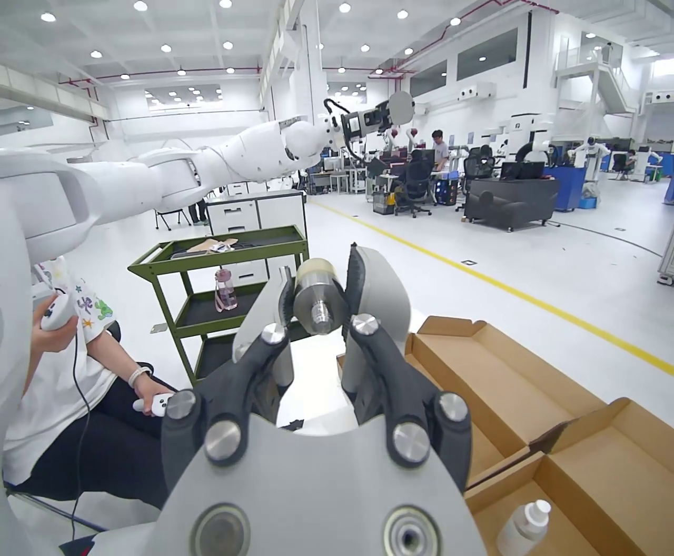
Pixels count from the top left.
Question: Estimate depth: the point at (478, 181). A rough figure will do.
Answer: I'd estimate 3.4 metres.

Question: Could you check which is nearer to the camera, the point at (566, 219) or the small white bottle at (523, 524)?
Answer: The small white bottle at (523, 524) is closer.

Question: Depth-wise, the point at (568, 71) or the point at (405, 413): which comes first?
Answer: The closer one is the point at (405, 413).

Question: How much is the distance from the point at (478, 181) to the small white bottle at (523, 524)? A rough figure will do.
Answer: 4.0 metres or so.

Question: whether the point at (418, 27) is farther from the viewer than the point at (440, 230)
Answer yes or no.
Answer: yes

Question: For this image, determine the depth of the point at (110, 297). A rough figure will do.
Answer: Somewhere near 2.4 metres.

